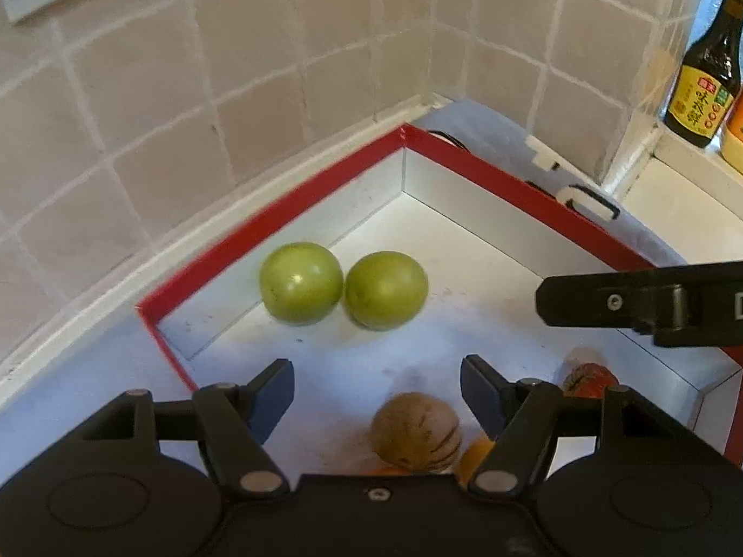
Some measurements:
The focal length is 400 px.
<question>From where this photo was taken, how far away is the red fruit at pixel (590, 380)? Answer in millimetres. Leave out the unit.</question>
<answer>196</answer>
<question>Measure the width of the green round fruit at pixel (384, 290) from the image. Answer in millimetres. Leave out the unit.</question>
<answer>49</answer>
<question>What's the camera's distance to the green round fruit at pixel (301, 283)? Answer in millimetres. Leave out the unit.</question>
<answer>221</answer>
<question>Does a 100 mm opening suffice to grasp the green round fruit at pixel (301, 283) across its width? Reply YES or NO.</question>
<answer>YES</answer>
